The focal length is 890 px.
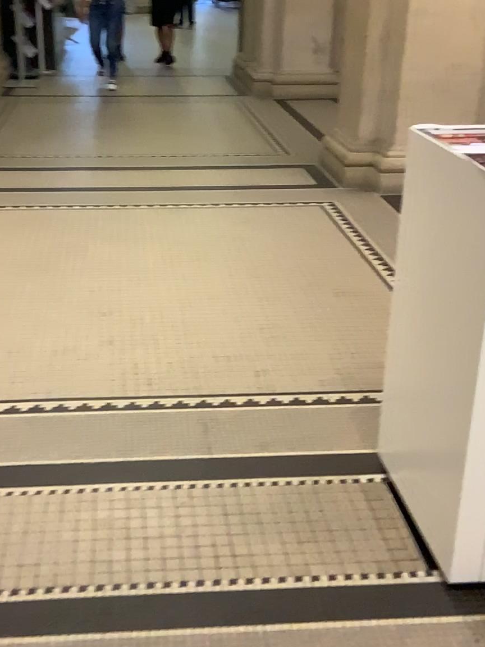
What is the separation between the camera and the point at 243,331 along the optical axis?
358 cm

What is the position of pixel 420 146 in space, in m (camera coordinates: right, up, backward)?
(0.42, 0.42, -2.12)

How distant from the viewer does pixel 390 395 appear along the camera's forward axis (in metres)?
2.43

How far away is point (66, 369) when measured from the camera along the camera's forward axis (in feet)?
10.5

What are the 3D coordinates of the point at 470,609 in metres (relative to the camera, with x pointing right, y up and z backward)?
(0.52, -0.66, -2.10)

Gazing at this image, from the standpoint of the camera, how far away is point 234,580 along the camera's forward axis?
2.17m

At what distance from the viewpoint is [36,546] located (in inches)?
88.8

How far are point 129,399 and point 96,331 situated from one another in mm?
597

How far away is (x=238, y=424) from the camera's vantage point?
9.47 feet

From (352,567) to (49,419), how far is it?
1.14 meters

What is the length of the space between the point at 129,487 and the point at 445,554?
90 centimetres

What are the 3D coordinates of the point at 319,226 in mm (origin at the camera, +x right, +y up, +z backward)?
(418, 532, -4924)

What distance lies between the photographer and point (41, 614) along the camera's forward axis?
2027mm

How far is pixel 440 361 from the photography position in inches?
82.4

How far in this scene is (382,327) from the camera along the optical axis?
368 cm
